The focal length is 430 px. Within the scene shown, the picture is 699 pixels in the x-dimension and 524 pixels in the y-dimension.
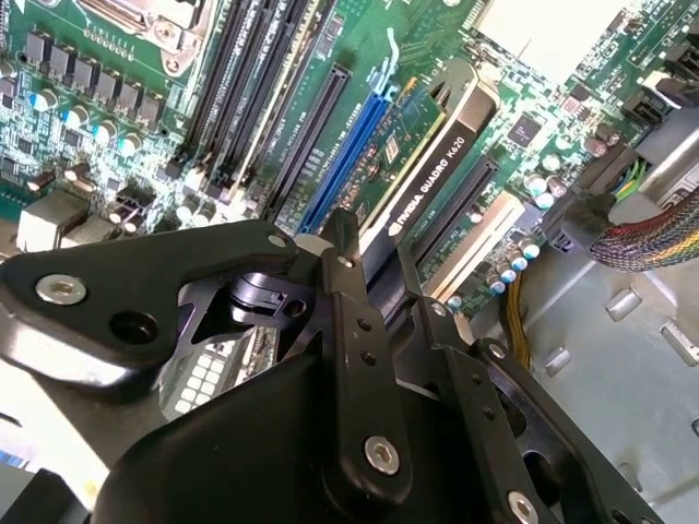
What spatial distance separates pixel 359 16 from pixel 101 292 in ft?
0.521

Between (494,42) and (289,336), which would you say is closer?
(289,336)

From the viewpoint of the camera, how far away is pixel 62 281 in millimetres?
67

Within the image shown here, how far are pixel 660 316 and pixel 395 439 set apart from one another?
144 mm

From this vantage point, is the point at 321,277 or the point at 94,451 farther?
the point at 321,277

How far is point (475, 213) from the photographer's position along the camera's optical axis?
0.693 feet

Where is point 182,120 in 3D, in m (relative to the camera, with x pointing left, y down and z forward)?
(0.079, -0.067, 0.204)

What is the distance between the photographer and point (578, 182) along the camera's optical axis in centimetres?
20.5

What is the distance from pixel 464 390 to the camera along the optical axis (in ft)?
0.287

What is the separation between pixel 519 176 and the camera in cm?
20.9

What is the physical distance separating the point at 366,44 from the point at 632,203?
0.134 meters

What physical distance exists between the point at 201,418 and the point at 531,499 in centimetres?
5.2

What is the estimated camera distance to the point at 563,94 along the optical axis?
189 mm

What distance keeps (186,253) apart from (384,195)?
7.4 centimetres

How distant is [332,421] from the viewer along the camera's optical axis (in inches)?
2.64

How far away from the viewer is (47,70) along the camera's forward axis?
19.5 cm

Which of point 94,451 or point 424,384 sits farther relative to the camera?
point 424,384

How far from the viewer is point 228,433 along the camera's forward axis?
6.4 centimetres

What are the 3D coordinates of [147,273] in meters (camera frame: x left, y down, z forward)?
(0.036, 0.002, 0.077)

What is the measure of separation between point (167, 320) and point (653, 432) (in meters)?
0.159

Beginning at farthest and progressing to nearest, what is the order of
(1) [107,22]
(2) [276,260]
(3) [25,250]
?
1. (3) [25,250]
2. (1) [107,22]
3. (2) [276,260]

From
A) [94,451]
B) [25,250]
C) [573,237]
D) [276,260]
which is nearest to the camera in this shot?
[94,451]

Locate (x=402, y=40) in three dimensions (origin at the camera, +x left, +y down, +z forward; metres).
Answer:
(-0.023, -0.093, 0.182)
